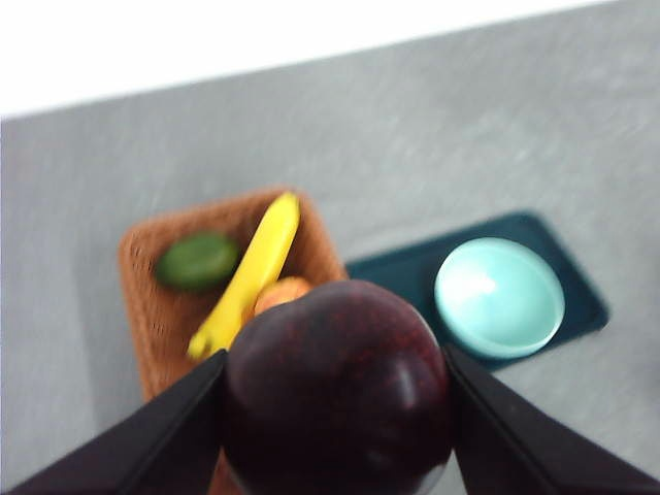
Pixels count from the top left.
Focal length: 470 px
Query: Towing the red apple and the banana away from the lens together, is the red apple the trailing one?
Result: Yes.
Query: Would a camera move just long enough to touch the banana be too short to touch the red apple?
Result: No.
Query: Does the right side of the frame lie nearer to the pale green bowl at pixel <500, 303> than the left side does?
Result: Yes.
